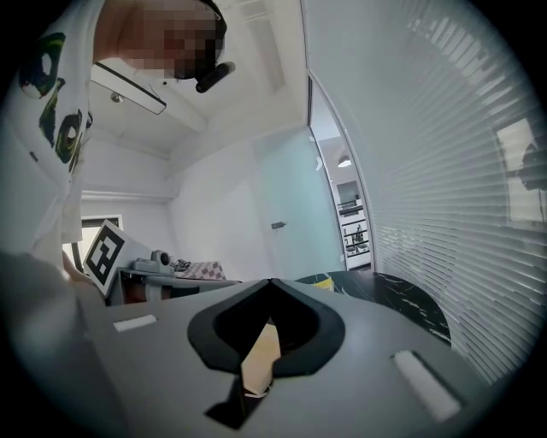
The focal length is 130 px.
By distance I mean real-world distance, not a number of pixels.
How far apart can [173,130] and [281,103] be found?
218.4 centimetres

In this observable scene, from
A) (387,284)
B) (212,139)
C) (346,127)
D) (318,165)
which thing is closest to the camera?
(387,284)

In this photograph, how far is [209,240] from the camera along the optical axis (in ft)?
6.88

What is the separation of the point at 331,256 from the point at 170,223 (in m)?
3.10

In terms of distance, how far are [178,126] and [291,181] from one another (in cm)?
250.9

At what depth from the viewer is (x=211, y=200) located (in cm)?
206.0

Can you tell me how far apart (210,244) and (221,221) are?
471 millimetres

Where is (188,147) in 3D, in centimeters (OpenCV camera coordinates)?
(-176.4, -141.3, 220.2)

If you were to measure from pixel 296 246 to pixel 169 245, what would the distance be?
253.2 centimetres

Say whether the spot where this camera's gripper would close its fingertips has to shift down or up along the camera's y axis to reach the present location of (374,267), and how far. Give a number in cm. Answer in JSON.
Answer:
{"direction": "down", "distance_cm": 30.8}

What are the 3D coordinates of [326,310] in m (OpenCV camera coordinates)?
(0.030, 0.054, 0.061)

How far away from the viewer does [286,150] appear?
1.77 m

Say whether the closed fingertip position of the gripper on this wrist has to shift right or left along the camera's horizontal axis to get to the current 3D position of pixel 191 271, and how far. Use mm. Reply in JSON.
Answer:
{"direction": "left", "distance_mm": 902}

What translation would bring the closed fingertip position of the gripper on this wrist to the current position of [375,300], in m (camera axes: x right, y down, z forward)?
(0.412, 0.285, 0.274)

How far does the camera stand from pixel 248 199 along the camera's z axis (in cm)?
191.4

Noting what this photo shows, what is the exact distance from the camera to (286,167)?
5.835 ft

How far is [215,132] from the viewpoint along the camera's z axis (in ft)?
6.73

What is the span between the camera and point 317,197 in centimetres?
171.5

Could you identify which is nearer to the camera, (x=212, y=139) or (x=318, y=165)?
(x=318, y=165)

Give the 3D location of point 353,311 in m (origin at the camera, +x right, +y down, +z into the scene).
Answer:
(0.045, 0.054, 0.056)

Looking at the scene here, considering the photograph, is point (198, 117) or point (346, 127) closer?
point (346, 127)

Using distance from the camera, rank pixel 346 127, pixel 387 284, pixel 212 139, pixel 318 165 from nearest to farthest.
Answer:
pixel 387 284, pixel 346 127, pixel 318 165, pixel 212 139

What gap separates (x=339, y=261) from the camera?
1.68 meters

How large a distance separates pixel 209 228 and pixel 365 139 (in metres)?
2.30

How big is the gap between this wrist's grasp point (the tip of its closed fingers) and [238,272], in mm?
2165

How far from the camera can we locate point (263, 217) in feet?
6.14

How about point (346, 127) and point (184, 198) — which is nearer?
point (346, 127)
